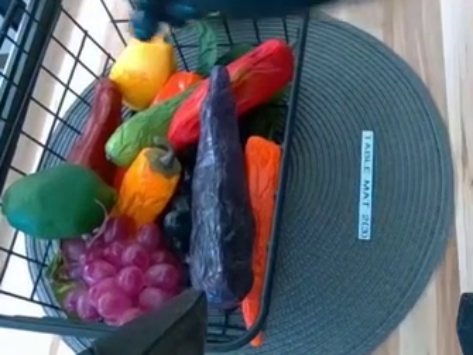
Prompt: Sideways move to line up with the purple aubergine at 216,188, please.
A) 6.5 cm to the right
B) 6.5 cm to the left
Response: B)

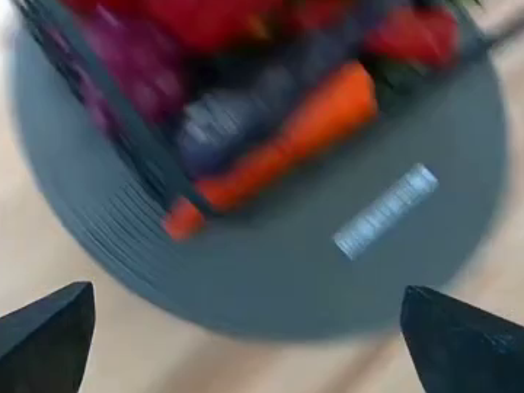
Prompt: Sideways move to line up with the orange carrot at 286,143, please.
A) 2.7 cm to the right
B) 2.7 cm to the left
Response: A)

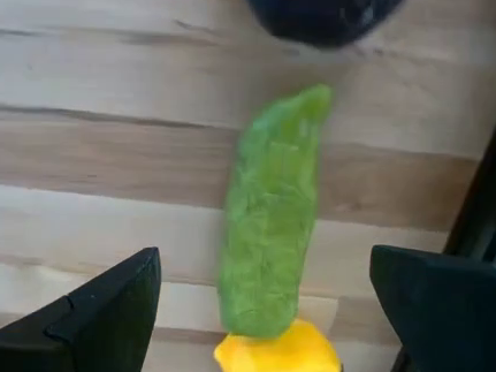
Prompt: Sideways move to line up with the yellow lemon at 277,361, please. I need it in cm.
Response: 1.5 cm to the right

